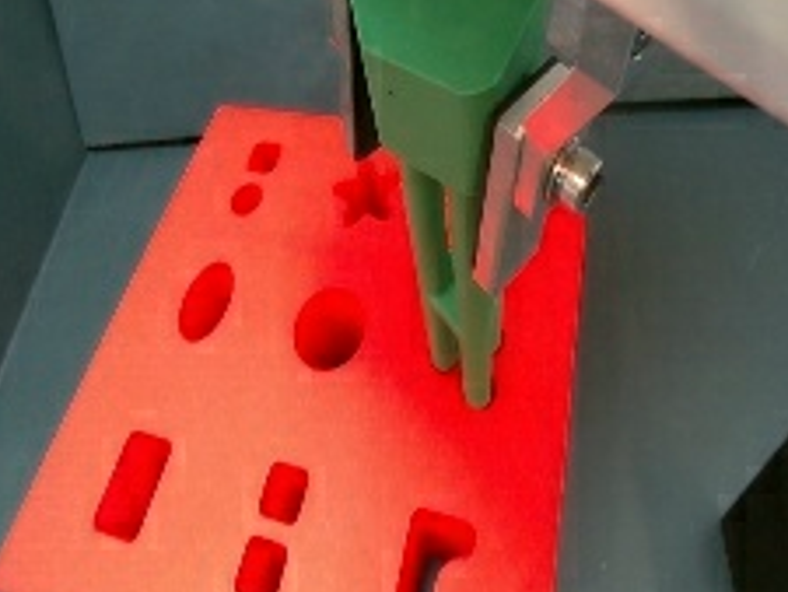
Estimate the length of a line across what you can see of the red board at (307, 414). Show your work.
Physical size ≈ 22.8 cm
Edges: (111, 326), (558, 528)
Size in the image = √((558 - 111)² + (528 - 326)²) = 491 px
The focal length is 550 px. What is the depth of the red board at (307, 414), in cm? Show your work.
Depth = focal length · physical size / size in the image = 550 · 22.8 / 491 = 25.5 cm
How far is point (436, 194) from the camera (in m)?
0.157
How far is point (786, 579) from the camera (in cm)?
19.6
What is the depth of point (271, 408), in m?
0.249
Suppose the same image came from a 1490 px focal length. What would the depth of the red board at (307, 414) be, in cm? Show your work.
Depth = focal length · physical size / size in the image = 1490 · 22.8 / 491 = 69.2 cm
